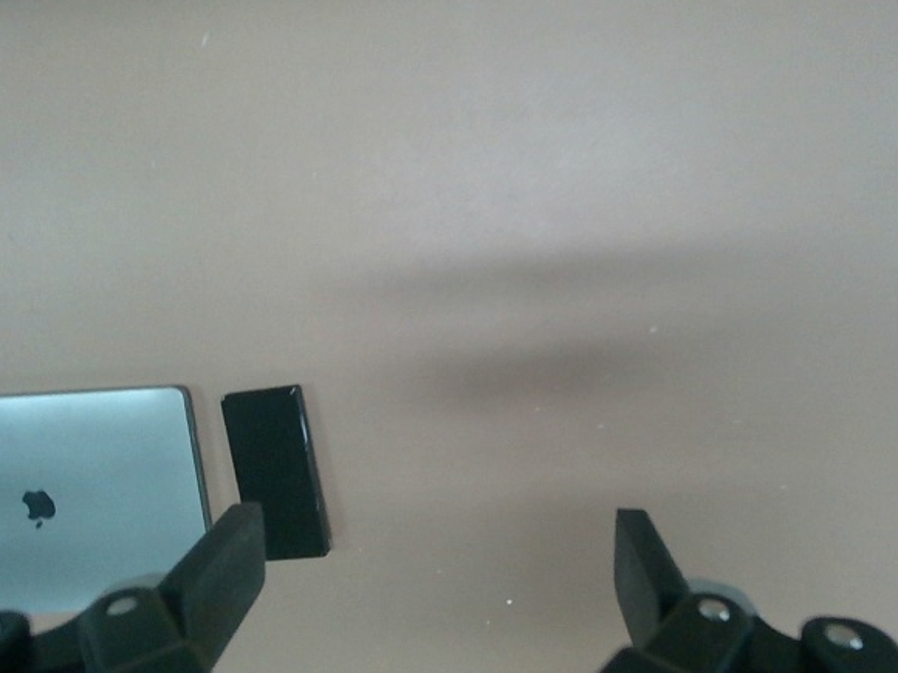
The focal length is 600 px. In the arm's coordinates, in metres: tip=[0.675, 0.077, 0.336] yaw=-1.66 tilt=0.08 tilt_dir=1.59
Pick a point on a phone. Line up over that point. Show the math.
Phone: pixel (267, 424)
Spot straight below the gripper: (502, 325)
Offset right in the picture ≈ -0.206 m
Offset up in the picture ≈ -0.087 m
Picture right, in the arm's axes = (cos(yaw), sin(yaw)) = (cos(-1.66), sin(-1.66)) = (-0.089, -0.996)
Picture up, in the arm's axes = (-sin(yaw), cos(yaw)) = (0.996, -0.089)
Move = offset right × picture right + offset up × picture up = -0.206 × (-0.089, -0.996) + (-0.087) × (0.996, -0.089) = (-0.068, 0.213) m
New position = tip + move = (0.675, 0.077) + (-0.068, 0.213) = (0.607, 0.290) m
Length of the move = √((-0.068)² + 0.213²) = 0.224 m
Lined up already (within 0.02 m)? 0.224 ≥ 0.02, so no
